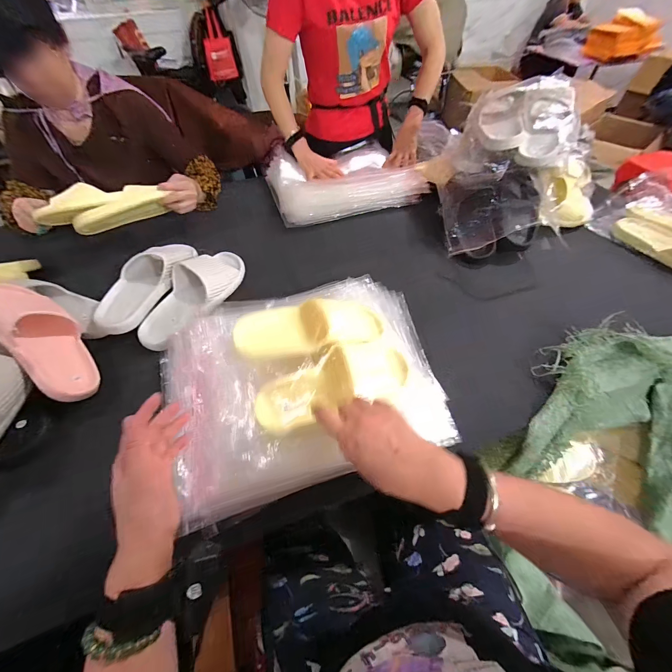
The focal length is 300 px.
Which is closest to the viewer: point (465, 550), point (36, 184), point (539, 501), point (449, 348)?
point (539, 501)

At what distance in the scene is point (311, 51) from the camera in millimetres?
836

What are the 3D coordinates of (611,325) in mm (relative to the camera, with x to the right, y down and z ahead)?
(486, -19, 522)

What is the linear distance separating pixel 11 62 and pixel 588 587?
1.305 meters

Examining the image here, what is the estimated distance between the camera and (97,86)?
0.801 m

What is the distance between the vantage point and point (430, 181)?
85.7cm

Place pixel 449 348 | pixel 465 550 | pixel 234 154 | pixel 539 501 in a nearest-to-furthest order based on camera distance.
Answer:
pixel 539 501 < pixel 465 550 < pixel 449 348 < pixel 234 154

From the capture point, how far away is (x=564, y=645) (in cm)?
57.8

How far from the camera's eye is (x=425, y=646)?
0.977 feet

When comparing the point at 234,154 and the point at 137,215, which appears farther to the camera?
the point at 234,154

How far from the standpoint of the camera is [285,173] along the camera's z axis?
866mm

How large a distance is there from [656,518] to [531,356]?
1.672ft

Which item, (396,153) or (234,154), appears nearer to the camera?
(396,153)

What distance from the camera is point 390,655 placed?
11.27 inches

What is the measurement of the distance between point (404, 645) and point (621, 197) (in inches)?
43.49

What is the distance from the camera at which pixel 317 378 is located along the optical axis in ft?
1.465

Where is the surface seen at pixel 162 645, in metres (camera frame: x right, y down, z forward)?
(-0.156, 0.278, 0.266)

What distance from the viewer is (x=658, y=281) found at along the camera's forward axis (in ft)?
2.270

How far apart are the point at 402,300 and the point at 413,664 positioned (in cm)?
49.0

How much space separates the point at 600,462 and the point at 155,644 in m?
0.876

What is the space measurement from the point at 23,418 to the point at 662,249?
4.255 ft

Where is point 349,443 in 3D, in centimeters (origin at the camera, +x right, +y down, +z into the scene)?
(1.5, 11.9, 32.9)
